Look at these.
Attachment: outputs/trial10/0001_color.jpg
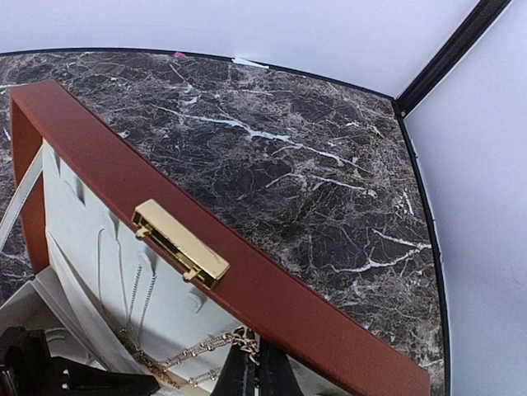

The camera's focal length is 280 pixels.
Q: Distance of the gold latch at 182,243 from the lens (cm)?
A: 8.5
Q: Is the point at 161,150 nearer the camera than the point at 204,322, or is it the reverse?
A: point at 204,322
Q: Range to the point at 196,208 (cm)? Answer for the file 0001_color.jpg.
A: 10.0
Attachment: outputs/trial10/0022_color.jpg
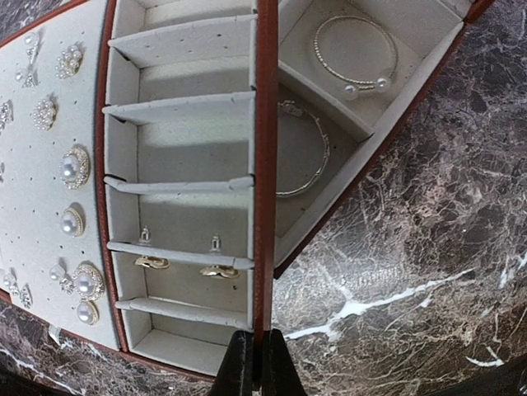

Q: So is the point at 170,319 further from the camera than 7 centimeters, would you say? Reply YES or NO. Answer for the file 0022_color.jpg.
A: YES
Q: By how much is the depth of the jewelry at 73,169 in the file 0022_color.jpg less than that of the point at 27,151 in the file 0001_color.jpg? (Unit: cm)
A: 4.1
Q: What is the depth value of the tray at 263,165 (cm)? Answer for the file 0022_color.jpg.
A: 7.2
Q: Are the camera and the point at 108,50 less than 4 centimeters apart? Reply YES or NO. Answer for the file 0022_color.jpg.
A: NO
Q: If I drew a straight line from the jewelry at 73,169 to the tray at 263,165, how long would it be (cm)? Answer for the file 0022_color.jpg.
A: 6.5
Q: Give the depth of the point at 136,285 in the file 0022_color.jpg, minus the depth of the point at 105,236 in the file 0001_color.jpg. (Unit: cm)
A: -2.8
